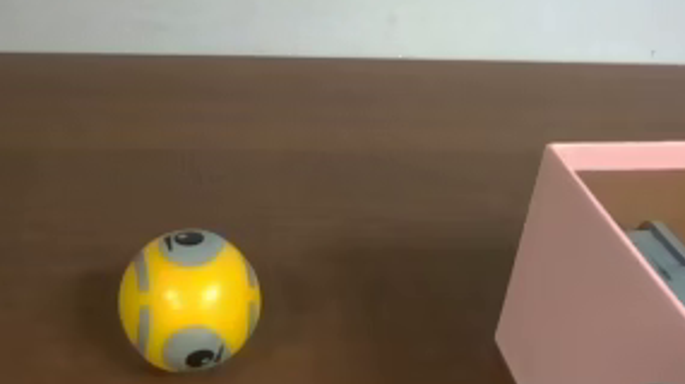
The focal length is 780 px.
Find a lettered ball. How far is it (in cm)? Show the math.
Location: (188, 308)
Edge pixels: (138, 252), (237, 351)
Apparent size = sqrt((237 - 138)**2 + (351 - 252)**2) = 140 px
Real size ~ 5.6 cm
Depth = focal length * real size / apparent size = 780 * 5.6 / 140 = 31.2 cm
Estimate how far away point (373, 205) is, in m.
0.451
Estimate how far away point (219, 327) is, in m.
0.308
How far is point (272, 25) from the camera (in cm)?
61.6
